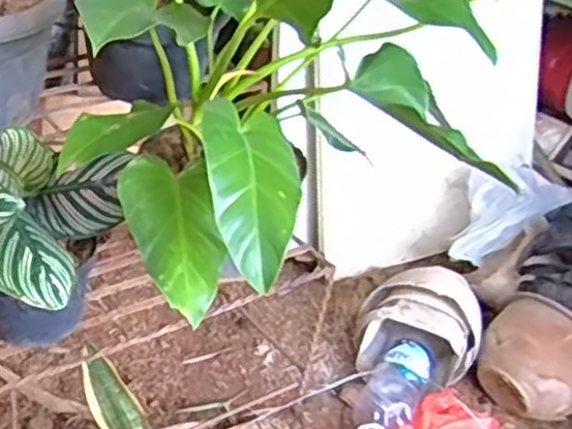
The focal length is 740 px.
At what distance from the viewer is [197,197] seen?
728mm

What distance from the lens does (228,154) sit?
66.8 cm

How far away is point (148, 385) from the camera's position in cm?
126.5

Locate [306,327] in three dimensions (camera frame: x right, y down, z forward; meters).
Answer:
(0.034, 0.216, 1.445)

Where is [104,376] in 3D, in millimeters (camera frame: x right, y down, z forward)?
(-258, 232, 1027)

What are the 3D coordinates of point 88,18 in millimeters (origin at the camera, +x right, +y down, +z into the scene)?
(-156, -155, 578)

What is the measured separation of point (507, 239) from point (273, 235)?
3.198 feet

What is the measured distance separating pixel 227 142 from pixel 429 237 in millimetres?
1045

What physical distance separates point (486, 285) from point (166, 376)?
641mm

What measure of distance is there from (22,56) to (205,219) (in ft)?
1.02

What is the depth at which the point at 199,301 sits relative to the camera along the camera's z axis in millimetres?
669

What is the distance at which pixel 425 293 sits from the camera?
130.0 cm

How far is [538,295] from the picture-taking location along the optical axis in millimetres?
1306

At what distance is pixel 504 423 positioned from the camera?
1.30 m

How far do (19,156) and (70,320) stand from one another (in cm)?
24.0

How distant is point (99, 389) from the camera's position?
3.352ft

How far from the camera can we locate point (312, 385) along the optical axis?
4.419 feet
